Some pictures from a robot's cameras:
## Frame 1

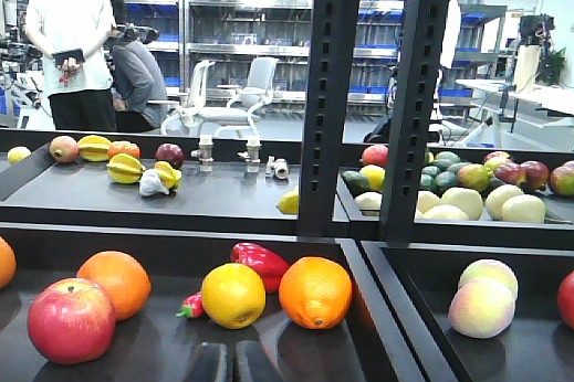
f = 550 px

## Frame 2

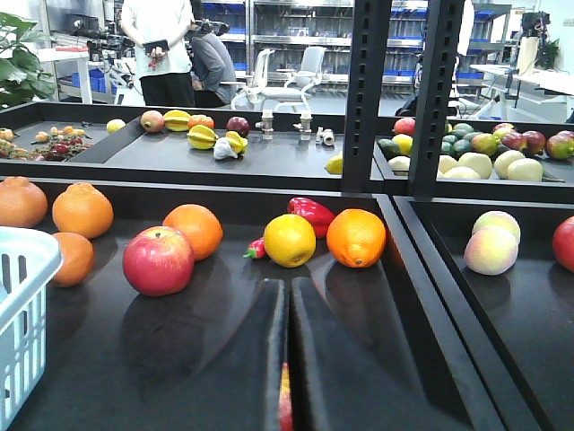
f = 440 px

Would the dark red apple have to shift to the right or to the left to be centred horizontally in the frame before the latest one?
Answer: Left
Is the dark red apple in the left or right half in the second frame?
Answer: Right
